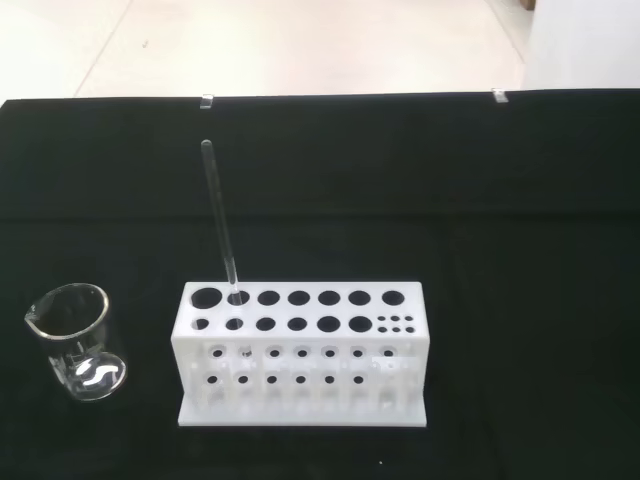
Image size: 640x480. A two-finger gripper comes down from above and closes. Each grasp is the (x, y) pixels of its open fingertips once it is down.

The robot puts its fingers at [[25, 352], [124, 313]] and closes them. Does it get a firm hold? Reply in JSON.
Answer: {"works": true}

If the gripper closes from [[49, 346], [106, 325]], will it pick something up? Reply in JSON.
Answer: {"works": false, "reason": "too_narrow"}

